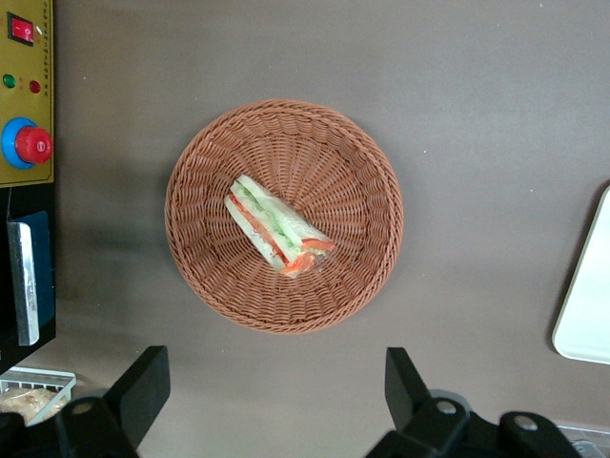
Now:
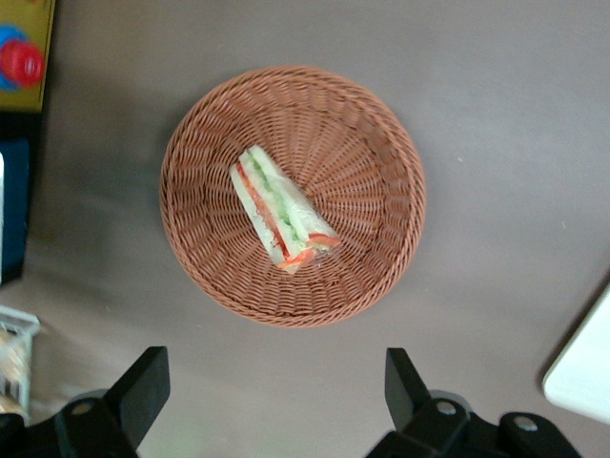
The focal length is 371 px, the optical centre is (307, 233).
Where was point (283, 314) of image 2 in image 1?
[296, 321]
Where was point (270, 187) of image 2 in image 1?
[261, 207]
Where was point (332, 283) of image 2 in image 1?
[335, 285]
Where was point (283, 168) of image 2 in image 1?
[271, 190]
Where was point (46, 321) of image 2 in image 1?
[82, 374]
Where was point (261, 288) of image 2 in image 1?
[272, 302]
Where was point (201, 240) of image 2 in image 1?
[211, 269]
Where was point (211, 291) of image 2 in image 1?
[227, 313]
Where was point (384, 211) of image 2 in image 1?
[368, 210]
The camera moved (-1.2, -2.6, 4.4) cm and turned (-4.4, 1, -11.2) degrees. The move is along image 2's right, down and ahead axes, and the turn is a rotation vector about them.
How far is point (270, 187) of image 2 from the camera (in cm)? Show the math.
Match in image 1: (261, 207)
Lens distortion: small
With the camera's turn undone = (261, 207) rotated by (4.4, -1, 11.2) degrees = (263, 169)
Parallax in y = 169 - 187 = -18 px
Pixels from centre = 169 - 233 = -64 px
Depth = (focal length * move down - pixels from centre * move ahead) / parallax = (371 * (-2.6) - (-64) * 4.4) / (-18) = (-964.6 - (-281.6)) / (-18) = -683 / (-18) = 37.9 cm
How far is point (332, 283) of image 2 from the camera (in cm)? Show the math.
Match in image 1: (335, 285)
Lens distortion: small
With the camera's turn undone = (335, 285) rotated by (4.4, -1, 11.2) degrees = (321, 260)
Parallax in y = 260 - 283 = -23 px
Pixels from centre = 260 - 233 = 27 px
Depth = (focal length * move down - pixels from centre * move ahead) / parallax = (371 * (-2.6) - 27 * 4.4) / (-23) = (-964.6 - 118.8) / (-23) = -1083.4 / (-23) = 47.1 cm
